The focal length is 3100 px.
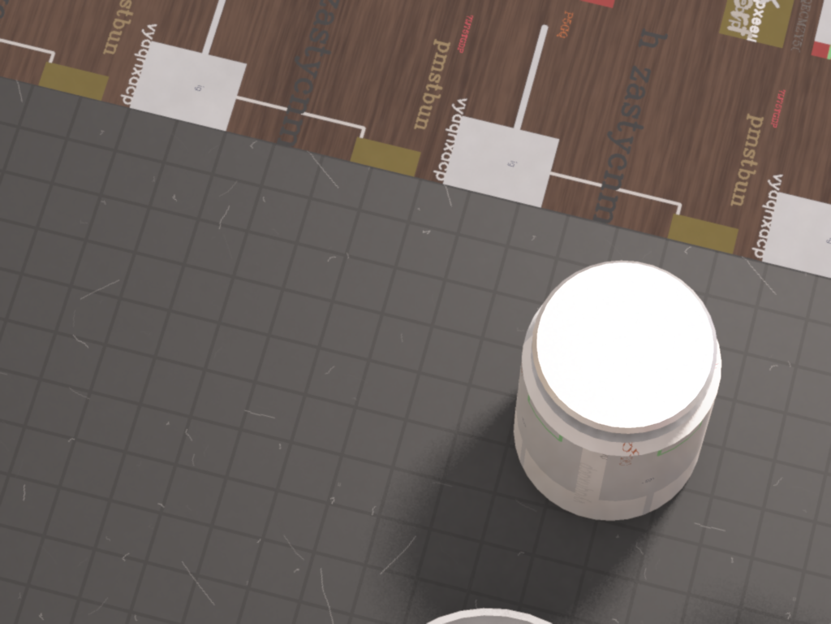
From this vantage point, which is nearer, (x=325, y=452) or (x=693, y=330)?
(x=693, y=330)

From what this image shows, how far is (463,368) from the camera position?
1.376 m

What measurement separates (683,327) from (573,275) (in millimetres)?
50

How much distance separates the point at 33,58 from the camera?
90.78 inches

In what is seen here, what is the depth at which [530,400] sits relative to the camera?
127.8 centimetres

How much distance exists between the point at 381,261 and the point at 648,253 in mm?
120

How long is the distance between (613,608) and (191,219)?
0.261m

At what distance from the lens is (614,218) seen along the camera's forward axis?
226.3 centimetres

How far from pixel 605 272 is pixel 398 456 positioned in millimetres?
145

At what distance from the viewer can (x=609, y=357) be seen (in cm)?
126.1

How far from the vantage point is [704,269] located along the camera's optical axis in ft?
4.579

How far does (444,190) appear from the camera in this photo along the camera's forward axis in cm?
140.9

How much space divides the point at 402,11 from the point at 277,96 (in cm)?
11.6

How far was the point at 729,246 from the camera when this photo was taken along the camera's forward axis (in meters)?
2.255

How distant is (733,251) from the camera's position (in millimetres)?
2254

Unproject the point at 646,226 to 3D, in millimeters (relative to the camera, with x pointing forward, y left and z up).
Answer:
(2260, -168, 62)

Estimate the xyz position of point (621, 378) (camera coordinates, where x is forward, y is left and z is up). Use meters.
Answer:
(1.258, -0.083, -0.027)

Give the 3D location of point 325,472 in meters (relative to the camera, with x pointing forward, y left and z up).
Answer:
(1.357, 0.040, -0.070)

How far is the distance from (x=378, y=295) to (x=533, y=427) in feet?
0.419
